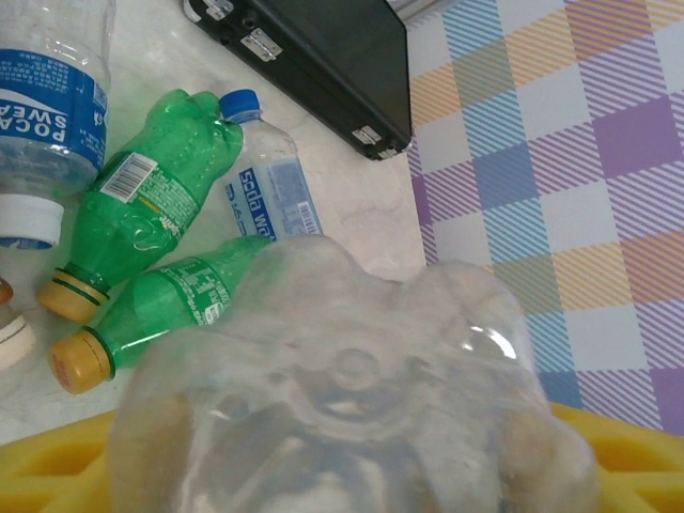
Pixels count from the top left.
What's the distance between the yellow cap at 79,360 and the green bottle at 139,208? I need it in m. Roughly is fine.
approx. 0.08 m
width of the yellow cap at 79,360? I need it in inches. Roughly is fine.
approx. 1 in
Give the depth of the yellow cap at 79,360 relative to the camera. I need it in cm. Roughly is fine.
approx. 21 cm
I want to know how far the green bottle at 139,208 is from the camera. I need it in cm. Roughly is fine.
approx. 23 cm
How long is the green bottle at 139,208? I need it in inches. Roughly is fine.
approx. 6 in
